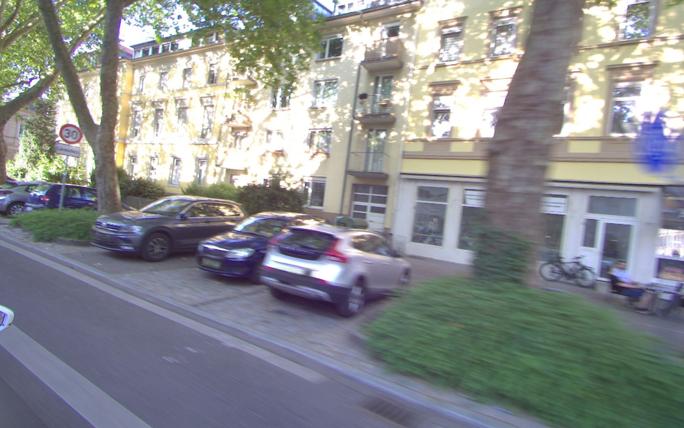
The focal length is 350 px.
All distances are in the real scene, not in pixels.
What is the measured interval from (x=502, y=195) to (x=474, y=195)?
11460 millimetres

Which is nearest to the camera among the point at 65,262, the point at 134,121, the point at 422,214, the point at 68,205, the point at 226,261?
the point at 226,261

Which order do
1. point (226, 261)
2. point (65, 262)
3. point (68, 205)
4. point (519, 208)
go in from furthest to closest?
point (68, 205), point (65, 262), point (226, 261), point (519, 208)

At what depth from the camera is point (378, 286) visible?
683 cm

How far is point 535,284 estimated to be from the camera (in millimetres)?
5139

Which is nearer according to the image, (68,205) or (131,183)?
(68,205)

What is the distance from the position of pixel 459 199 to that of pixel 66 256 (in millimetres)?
14466

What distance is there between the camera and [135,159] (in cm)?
3172

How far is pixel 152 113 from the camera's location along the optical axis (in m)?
29.6

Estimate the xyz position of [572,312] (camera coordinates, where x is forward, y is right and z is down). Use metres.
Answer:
(4.26, 2.78, 1.04)

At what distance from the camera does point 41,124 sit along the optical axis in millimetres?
32693

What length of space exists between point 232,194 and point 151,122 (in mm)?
16884

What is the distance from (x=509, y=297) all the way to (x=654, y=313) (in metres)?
8.48

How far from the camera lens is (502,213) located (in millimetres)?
5178

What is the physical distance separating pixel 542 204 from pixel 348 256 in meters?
2.99

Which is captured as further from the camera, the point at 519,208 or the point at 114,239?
the point at 114,239

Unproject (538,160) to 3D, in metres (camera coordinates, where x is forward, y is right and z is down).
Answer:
(4.86, 2.70, -0.84)

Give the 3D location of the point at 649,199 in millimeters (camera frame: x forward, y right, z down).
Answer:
(12817, 11173, -834)

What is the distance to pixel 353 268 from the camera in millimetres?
5920

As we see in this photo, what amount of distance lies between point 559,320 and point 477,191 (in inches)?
486

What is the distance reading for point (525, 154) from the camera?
489 cm

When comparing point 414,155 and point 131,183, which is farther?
point 131,183

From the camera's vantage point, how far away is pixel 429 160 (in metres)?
17.1
